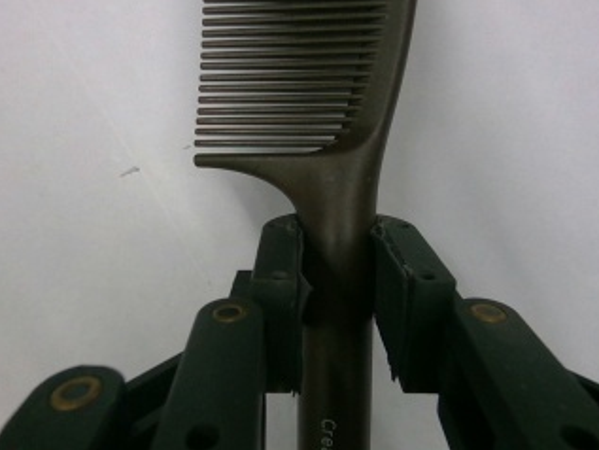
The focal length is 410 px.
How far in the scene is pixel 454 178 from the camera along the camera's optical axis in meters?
0.128

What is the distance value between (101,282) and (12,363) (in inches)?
1.50

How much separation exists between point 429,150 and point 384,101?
4.7 centimetres

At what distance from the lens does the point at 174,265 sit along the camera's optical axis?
5.04 inches

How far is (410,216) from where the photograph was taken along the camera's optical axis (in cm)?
12.9

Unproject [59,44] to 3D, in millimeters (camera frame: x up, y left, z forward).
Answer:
(55, 73, 124)

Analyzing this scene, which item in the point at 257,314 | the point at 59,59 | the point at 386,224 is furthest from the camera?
the point at 59,59

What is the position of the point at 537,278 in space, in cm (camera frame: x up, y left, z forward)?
(-1.7, -7.6, 13.1)

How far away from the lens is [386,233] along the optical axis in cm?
8.9

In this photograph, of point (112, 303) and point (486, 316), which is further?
point (112, 303)

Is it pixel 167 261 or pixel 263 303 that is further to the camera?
pixel 167 261

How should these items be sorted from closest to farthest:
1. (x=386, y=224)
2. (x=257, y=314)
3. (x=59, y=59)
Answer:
1. (x=257, y=314)
2. (x=386, y=224)
3. (x=59, y=59)

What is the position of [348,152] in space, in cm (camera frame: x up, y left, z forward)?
(1.5, -1.0, 8.7)

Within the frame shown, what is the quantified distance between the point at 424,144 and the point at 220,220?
0.222 feet

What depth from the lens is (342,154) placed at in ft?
0.285

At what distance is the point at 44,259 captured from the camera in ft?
0.416

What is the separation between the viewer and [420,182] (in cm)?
12.8

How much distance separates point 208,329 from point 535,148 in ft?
0.383

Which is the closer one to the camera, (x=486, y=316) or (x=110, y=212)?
(x=486, y=316)

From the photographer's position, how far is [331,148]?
0.087 meters

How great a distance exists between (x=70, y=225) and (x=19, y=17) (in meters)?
0.065

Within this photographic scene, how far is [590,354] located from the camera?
13.2 centimetres
